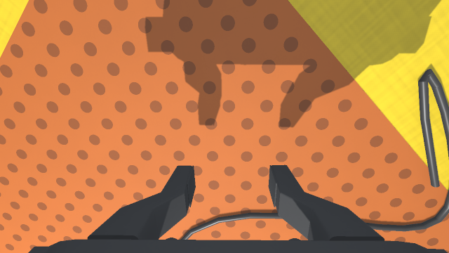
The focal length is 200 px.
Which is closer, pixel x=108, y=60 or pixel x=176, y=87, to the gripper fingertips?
pixel x=176, y=87
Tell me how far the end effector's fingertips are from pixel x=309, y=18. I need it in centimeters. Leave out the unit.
9.3
